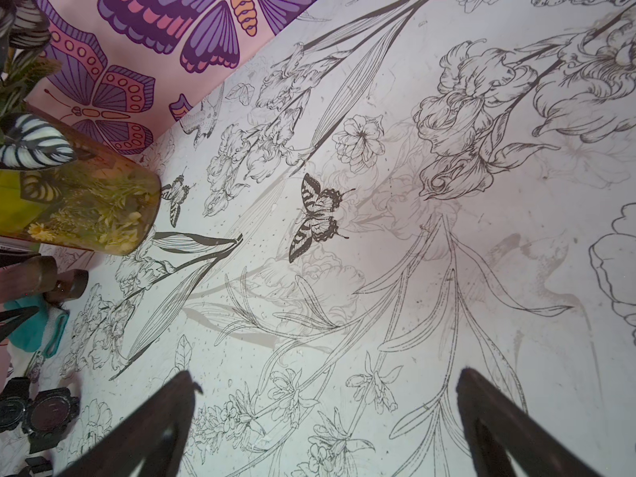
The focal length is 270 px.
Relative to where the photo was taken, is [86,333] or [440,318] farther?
[86,333]

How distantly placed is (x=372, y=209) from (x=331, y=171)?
0.065 metres

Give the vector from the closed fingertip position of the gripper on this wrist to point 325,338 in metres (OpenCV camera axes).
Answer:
(0.004, 0.031, 0.136)

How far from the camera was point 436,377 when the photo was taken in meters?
0.183

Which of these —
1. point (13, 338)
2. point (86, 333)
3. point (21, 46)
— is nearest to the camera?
point (21, 46)

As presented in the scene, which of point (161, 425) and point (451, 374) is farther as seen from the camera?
point (451, 374)

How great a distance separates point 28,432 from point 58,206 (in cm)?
28.0

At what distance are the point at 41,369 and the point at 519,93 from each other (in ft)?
2.546

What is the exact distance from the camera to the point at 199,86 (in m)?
0.478

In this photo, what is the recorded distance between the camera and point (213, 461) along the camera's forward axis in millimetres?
258

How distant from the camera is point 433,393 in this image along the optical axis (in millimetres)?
182

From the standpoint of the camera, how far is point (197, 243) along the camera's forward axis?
0.359 m

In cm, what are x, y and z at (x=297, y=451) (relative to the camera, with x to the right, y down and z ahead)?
(-1.7, 16.0, 22.0)

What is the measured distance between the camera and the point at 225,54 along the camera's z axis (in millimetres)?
443

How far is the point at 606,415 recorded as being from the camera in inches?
5.48

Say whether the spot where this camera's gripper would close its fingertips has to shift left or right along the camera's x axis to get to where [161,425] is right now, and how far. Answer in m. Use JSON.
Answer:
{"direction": "left", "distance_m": 0.048}

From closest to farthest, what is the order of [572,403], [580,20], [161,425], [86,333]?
[161,425] < [572,403] < [580,20] < [86,333]

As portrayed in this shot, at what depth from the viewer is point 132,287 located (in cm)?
41.1

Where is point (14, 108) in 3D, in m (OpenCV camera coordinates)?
(-0.293, -0.117, 0.264)

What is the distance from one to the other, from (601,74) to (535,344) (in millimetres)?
178

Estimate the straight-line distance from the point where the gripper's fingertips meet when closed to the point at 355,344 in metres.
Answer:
0.128

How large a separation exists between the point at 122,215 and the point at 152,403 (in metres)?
0.410

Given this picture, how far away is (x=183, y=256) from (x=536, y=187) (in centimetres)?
38.5

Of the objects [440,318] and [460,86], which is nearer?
[440,318]

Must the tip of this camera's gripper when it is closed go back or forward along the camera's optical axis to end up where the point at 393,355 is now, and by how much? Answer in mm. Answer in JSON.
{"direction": "forward", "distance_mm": 105}

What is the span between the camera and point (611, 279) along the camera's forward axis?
151mm

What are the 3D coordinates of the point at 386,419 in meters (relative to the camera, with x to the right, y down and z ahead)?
(0.049, 0.121, 0.192)
